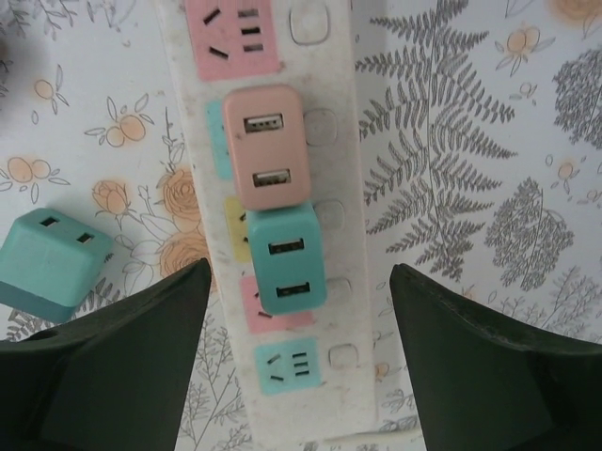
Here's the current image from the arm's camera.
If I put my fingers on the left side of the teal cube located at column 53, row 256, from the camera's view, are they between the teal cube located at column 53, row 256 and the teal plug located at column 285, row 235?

no

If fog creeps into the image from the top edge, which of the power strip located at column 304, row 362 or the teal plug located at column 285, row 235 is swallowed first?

the teal plug

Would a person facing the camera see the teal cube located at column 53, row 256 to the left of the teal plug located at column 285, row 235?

no

